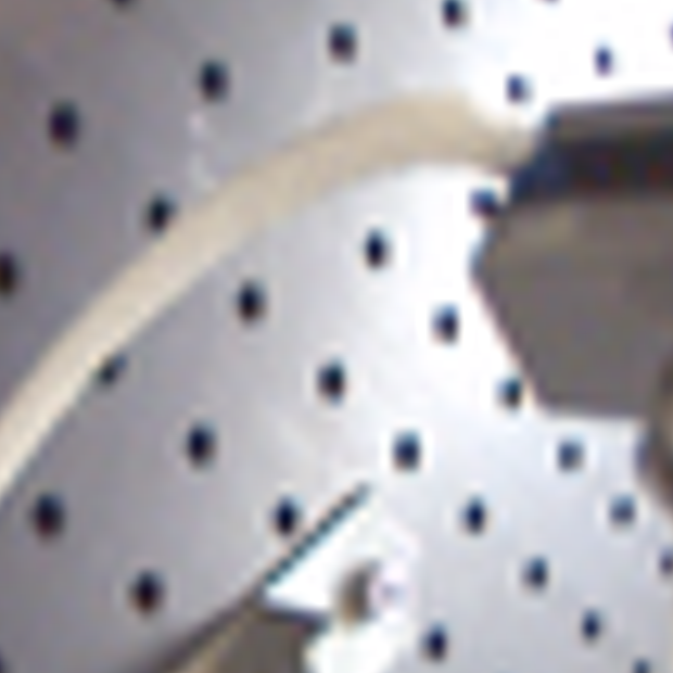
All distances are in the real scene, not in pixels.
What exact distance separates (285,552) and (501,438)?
0.215ft

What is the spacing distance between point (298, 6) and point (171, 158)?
0.04 meters

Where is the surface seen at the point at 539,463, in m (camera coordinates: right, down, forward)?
(0.049, 0.023, 0.324)

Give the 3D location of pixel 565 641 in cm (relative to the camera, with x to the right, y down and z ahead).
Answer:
(5.8, 5.8, 33.0)

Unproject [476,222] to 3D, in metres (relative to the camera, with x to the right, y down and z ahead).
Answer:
(0.032, -0.020, 0.309)

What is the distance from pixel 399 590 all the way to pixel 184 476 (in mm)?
54

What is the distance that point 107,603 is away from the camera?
247 mm

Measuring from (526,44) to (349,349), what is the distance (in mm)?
80

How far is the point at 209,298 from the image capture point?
0.26 meters

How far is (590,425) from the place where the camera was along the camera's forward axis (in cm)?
33.7

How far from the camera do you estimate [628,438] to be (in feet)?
1.14

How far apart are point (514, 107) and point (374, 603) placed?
0.10 metres

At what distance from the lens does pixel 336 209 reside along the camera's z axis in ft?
0.93

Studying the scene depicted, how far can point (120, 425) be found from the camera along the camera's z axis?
0.25m

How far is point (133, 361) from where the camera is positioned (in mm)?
251

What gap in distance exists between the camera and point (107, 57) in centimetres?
24.8

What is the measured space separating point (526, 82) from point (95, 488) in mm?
137

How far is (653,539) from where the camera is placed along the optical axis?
354 mm
